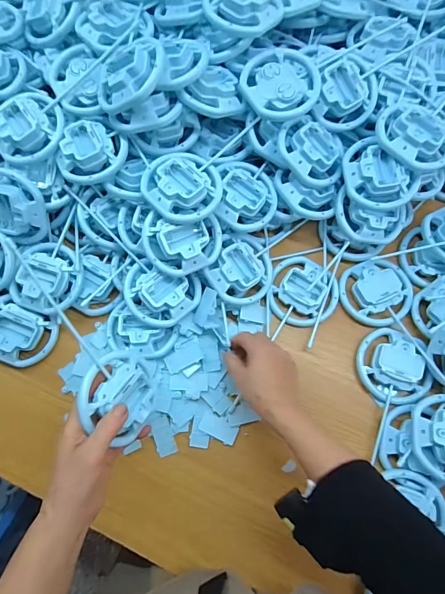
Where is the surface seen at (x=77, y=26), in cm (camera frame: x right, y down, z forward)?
(-20.3, -37.7, 51.2)

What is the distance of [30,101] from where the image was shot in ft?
1.639

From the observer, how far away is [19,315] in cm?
50.8

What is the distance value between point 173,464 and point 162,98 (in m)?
0.488

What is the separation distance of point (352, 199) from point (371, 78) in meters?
0.177

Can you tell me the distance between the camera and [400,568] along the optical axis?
31.3cm

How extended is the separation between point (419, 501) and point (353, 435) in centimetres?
10.3

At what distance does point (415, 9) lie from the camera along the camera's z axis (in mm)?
570

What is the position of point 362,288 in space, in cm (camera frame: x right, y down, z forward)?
(20.4, -1.2, 52.9)

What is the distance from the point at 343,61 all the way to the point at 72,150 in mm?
389

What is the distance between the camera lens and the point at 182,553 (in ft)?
1.486

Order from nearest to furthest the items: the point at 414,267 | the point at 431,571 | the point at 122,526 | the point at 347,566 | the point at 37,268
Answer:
the point at 431,571 → the point at 347,566 → the point at 122,526 → the point at 37,268 → the point at 414,267

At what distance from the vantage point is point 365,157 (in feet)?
1.606

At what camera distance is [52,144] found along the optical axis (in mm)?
491

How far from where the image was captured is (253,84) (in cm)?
49.5

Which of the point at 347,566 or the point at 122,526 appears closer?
the point at 347,566

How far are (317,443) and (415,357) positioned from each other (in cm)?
22.6

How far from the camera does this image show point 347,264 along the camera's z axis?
566 mm

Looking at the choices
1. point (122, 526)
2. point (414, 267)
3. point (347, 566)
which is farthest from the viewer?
point (414, 267)

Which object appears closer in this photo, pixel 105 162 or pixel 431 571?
pixel 431 571

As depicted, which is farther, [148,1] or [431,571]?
[148,1]

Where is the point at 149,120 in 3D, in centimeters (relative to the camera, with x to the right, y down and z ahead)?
(-9.7, -23.4, 48.5)

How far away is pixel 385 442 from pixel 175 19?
0.649m
